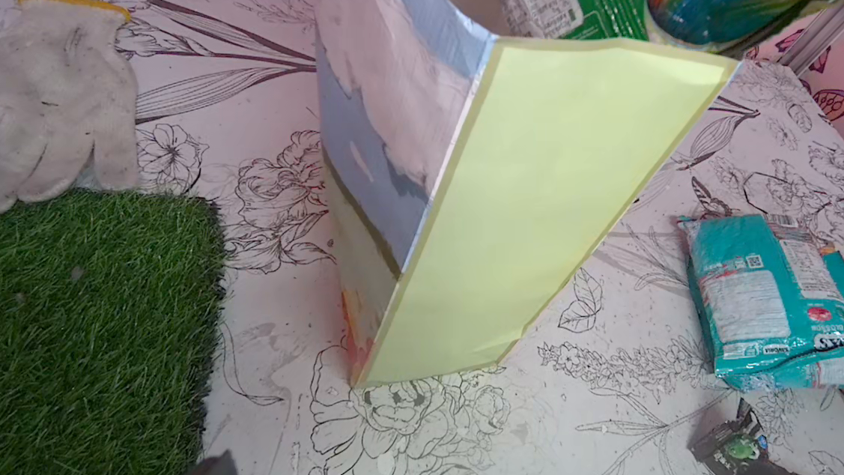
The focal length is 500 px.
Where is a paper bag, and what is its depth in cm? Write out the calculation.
Pixel: (496, 145)
Endpoints: (318, 79), (735, 61)
Span in the image = √((735 − 318)² + (79 − 61)²) = 417 px
Physical span ≈ 16.8 cm
Distance = focal length × physical span ÷ span in the image = 500 × 16.8 ÷ 417 = 20.1 cm
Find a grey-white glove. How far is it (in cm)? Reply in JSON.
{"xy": [47, 95], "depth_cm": 37.5}
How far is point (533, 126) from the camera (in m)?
0.20
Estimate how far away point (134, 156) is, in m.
0.38
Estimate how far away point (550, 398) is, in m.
0.38
